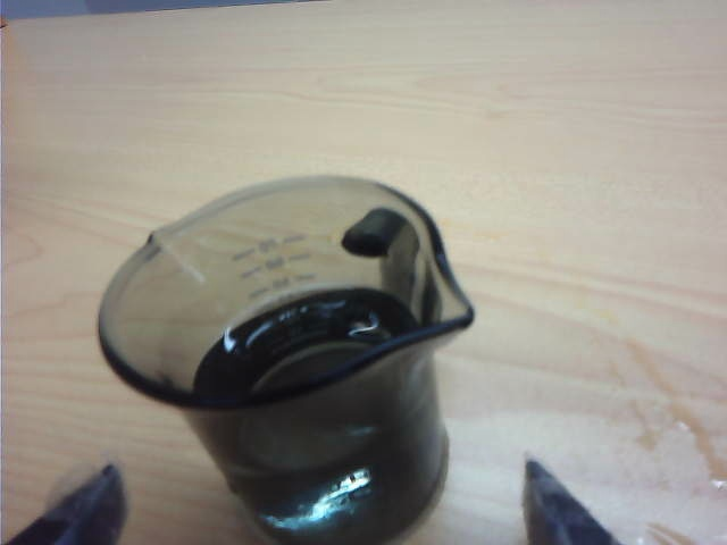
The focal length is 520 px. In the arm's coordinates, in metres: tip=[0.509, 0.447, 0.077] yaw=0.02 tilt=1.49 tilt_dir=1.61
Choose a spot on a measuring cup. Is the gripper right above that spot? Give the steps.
Measuring cup: pixel (324, 351)
Where the gripper would land: (347, 543)
Offset right in the image ≈ -0.010 m
Offset up in the image ≈ 0.054 m
Image right, in the arm's axes = (cos(yaw), sin(yaw)) = (cos(0.02), sin(0.02)) = (1.000, 0.020)
Image up, in the arm's axes = (-sin(yaw), cos(yaw)) = (-0.020, 1.000)
Move = offset right · image right + offset up · image up = -0.010 · (1.000, 0.020) + 0.054 · (-0.020, 1.000) = (-0.011, 0.054) m
Target = tip + move = (0.509, 0.447) + (-0.011, 0.054) = (0.498, 0.501) m
Distance to move = √((-0.011)² + 0.054²) = 0.055 m
Lined up (within 0.02 m)? 0.055 ≥ 0.02, so no
